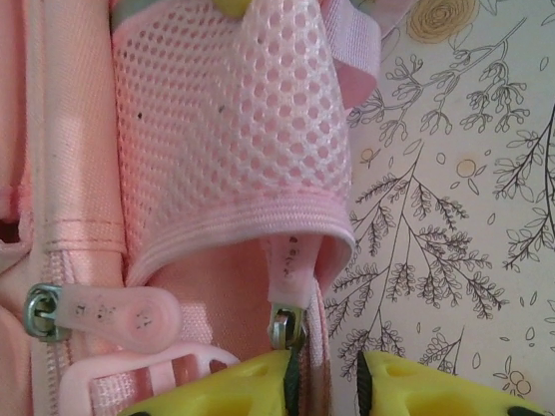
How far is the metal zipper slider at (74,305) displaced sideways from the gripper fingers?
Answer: 5.6 cm to the left
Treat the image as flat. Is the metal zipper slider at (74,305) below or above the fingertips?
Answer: above
